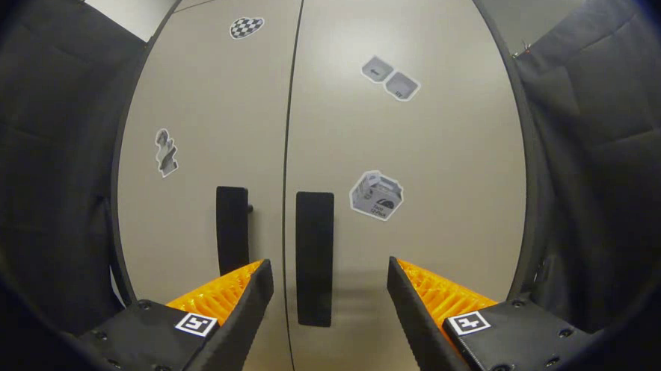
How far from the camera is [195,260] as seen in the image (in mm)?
223

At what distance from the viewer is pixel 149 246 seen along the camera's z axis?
0.228 m

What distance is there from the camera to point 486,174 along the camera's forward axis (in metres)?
0.198

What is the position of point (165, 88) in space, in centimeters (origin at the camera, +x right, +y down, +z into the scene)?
(-21.3, -13.4, 23.1)

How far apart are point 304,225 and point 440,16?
1.037 feet

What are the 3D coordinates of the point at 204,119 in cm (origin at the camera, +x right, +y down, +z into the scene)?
(-13.7, -7.8, 22.5)

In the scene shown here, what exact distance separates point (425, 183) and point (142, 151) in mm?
324

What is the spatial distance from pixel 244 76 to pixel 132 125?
0.181 metres

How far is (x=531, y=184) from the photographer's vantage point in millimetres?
188

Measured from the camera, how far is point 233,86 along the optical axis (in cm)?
22.4

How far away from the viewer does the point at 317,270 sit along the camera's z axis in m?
0.184

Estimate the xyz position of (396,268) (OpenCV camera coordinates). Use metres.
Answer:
(0.040, 0.059, 0.137)

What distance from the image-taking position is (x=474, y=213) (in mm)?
199

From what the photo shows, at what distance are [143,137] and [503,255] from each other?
0.443 meters

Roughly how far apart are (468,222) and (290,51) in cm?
27.1

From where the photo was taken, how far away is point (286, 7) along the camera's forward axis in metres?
0.224

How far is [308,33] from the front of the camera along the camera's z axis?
0.721 ft

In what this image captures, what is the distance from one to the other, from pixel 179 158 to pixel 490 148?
0.327 meters
